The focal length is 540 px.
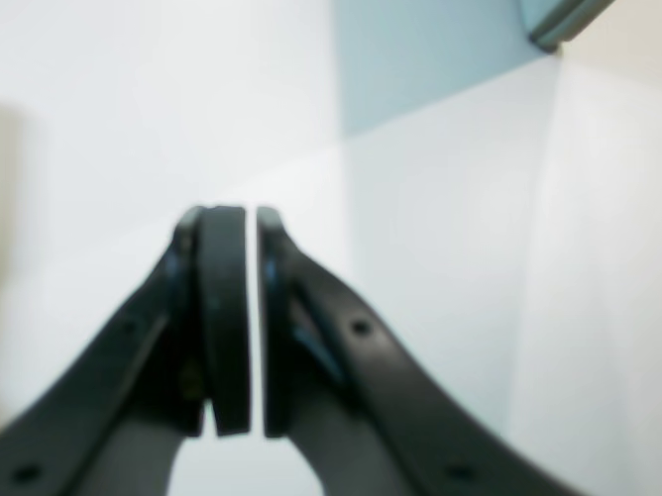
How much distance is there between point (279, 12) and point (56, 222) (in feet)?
0.57

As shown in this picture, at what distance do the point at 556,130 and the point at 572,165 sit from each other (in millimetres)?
24

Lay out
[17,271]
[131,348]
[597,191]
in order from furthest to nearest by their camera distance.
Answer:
[597,191]
[17,271]
[131,348]

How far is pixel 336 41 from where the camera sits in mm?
316

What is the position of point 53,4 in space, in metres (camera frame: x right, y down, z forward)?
(-0.137, -0.121, 0.259)

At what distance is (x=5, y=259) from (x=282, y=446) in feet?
0.45

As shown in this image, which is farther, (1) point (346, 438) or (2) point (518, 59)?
(2) point (518, 59)

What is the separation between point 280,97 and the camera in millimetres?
287

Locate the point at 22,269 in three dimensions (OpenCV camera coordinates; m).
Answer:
(-0.126, 0.009, 0.206)

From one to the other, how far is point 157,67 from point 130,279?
0.11m

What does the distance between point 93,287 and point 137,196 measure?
0.05 m

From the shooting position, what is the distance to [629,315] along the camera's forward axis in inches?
12.59

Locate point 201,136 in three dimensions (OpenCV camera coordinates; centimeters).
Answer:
(-6.3, -5.4, 26.1)

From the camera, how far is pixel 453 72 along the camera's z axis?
339mm

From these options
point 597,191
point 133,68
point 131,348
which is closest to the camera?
point 131,348

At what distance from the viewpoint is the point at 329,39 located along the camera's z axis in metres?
0.31

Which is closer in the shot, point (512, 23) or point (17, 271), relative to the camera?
point (17, 271)

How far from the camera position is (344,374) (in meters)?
0.08

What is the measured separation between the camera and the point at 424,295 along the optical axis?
275 millimetres

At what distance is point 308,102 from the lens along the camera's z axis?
0.961 ft

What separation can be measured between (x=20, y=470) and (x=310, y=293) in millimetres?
51

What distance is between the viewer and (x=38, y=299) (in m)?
0.20

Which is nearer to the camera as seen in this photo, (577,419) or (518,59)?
(577,419)
